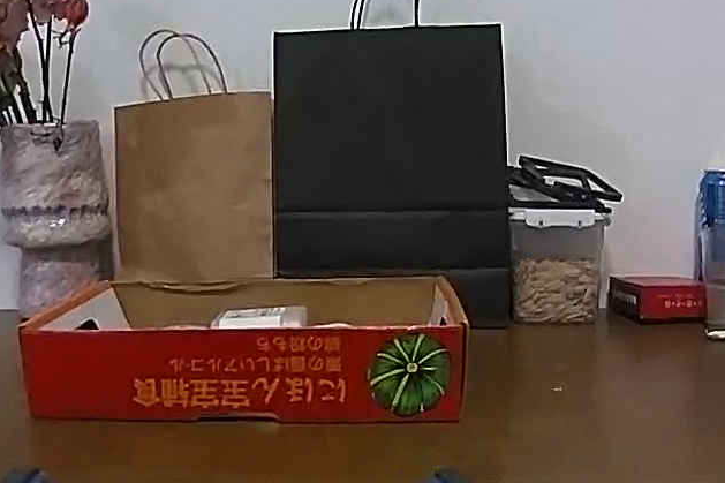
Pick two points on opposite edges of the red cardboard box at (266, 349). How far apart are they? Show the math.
Real size ~ 32.5 cm
Endpoints: (21, 349), (465, 349)
Apparent size = 465 - 21 = 444 px
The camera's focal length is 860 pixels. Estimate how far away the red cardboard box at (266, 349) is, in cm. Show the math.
Distance from the camera = focal length * real size / apparent size = 860 * 32.5 / 444 = 63.0 cm
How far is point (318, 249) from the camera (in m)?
0.937
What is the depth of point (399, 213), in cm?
91.0
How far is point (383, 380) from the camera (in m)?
0.596
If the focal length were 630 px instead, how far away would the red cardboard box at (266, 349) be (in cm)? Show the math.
Distance from the camera = focal length * real size / apparent size = 630 * 32.5 / 444 = 46.1 cm
